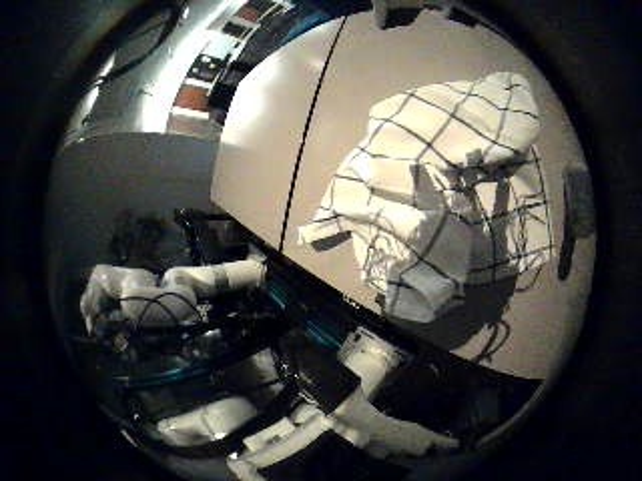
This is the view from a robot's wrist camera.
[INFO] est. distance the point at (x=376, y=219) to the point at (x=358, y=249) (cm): 5.6
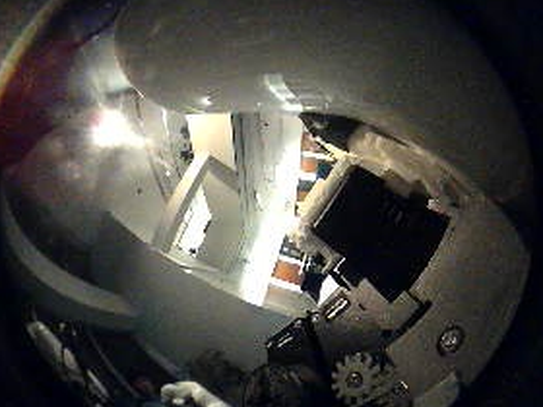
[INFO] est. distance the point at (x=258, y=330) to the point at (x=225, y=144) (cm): 399.8
